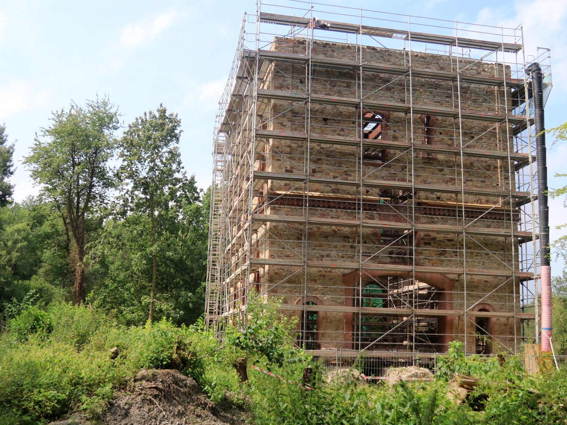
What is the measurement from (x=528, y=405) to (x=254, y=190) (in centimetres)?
1643

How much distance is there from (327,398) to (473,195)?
16.8 metres

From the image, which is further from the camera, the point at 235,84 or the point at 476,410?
the point at 235,84

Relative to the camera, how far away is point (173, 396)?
10.1 m

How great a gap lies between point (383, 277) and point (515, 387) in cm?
1524

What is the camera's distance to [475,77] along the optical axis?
2116 cm

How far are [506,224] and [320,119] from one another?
828 centimetres

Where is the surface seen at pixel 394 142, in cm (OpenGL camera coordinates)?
(406, 258, -1974)

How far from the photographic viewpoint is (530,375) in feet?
21.4

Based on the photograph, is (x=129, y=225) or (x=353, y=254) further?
(x=129, y=225)

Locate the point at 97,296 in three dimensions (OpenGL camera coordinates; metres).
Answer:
(-10.29, -4.66, -29.40)

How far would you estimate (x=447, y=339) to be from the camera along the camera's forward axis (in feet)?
64.4

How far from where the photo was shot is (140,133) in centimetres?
3091

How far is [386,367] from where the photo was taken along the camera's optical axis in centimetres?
1851

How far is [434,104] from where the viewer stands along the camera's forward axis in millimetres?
21424

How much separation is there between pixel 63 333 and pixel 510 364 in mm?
11251

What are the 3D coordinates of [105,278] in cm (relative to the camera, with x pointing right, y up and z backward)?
(-1019, -378, -3040)

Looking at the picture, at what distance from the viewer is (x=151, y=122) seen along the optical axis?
102 ft

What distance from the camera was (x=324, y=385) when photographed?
6.20m

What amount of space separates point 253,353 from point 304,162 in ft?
37.9

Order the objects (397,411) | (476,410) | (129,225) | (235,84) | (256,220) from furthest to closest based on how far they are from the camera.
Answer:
(129,225) → (235,84) → (256,220) → (476,410) → (397,411)

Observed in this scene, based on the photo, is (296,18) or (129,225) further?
(129,225)

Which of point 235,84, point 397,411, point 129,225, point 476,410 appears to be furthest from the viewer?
point 129,225
